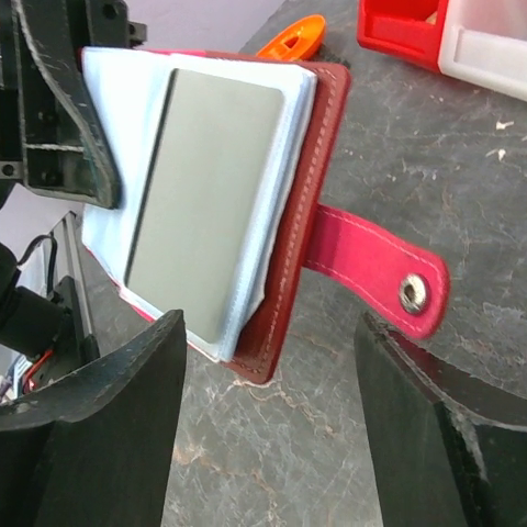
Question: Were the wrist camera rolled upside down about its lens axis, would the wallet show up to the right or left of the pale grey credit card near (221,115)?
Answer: left

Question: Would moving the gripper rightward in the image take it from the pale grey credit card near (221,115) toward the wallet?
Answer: yes

